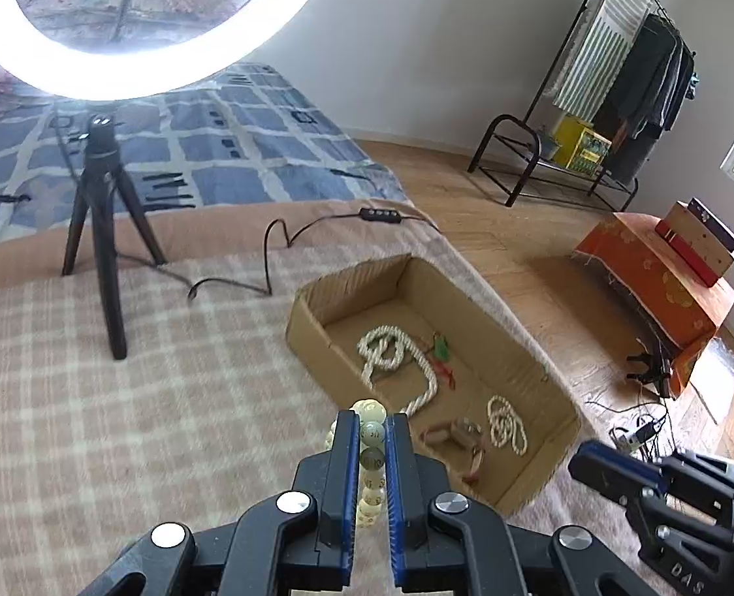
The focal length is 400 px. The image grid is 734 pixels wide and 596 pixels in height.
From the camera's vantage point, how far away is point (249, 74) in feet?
3.74

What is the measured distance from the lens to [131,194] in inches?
12.19

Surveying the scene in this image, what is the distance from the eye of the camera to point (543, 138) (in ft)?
5.89

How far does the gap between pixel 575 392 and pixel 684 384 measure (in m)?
0.74

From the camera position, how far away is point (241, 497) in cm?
25.8

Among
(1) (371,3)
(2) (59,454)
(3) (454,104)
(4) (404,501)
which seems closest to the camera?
(4) (404,501)

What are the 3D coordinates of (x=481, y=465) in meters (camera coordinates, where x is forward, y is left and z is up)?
(0.334, -0.105, -0.151)

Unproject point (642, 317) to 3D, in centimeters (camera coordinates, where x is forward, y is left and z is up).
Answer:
(141.4, -116.5, -6.5)

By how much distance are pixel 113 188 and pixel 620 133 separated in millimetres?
2579

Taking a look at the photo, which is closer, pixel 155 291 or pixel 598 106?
pixel 155 291

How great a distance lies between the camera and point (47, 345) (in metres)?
0.28

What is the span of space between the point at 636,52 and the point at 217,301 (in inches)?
92.75

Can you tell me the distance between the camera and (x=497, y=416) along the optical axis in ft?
1.23

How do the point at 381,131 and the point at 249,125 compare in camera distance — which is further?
the point at 381,131

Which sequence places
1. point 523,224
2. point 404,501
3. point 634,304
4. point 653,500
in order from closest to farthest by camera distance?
point 404,501
point 653,500
point 634,304
point 523,224

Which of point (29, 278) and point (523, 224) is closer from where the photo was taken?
point (29, 278)

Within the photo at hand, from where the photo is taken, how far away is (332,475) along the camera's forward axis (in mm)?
87

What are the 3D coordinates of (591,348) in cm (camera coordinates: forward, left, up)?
(117.2, -73.7, -15.6)

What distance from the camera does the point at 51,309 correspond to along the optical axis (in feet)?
1.00

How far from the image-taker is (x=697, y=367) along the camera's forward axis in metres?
1.40

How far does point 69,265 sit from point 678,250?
2.08 meters

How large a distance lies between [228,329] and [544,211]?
2010mm

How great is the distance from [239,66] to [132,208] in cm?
114.5
